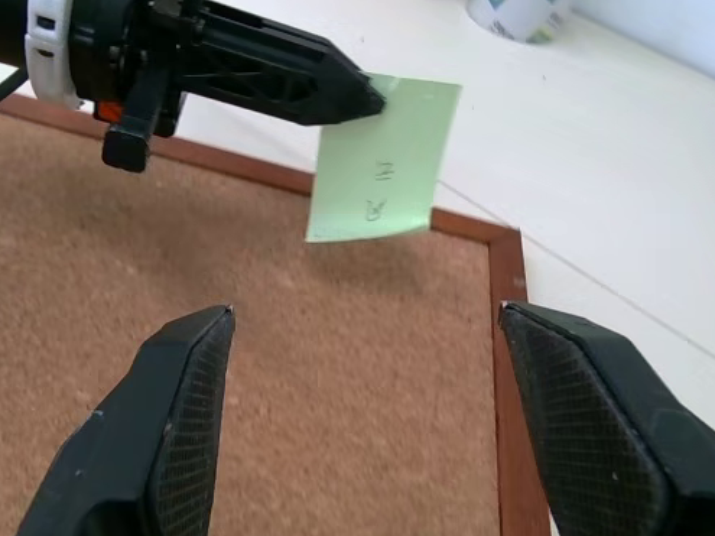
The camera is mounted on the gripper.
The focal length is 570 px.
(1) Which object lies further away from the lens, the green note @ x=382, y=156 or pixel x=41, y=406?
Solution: green note @ x=382, y=156
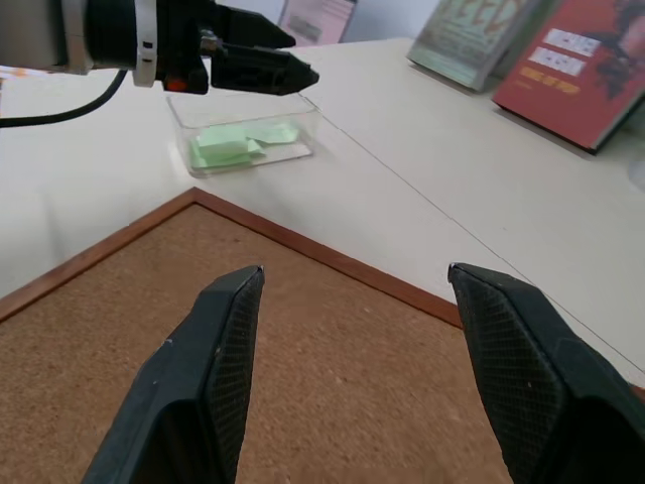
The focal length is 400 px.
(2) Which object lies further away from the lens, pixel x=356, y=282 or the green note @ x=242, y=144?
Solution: green note @ x=242, y=144
